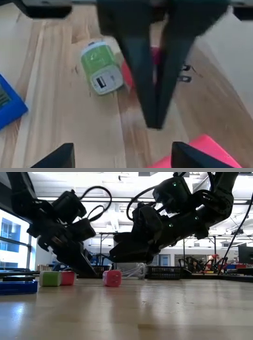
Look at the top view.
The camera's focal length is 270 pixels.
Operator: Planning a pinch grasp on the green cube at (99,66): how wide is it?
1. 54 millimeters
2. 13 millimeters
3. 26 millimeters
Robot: 3
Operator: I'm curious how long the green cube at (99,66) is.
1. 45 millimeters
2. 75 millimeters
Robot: 1
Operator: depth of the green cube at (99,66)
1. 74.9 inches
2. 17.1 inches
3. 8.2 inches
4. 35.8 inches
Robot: 3
